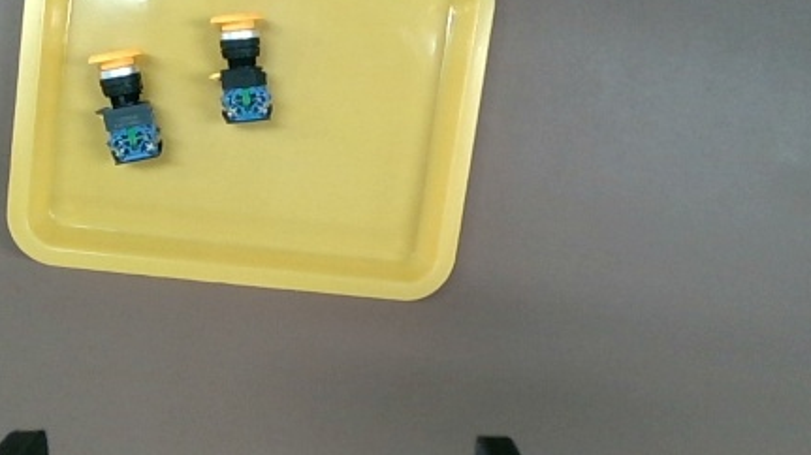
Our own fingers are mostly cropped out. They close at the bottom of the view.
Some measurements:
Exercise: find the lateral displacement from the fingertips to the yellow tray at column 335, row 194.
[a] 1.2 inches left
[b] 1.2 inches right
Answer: [b]
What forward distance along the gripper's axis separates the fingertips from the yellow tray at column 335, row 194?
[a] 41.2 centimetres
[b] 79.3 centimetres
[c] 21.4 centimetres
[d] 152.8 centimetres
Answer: [a]
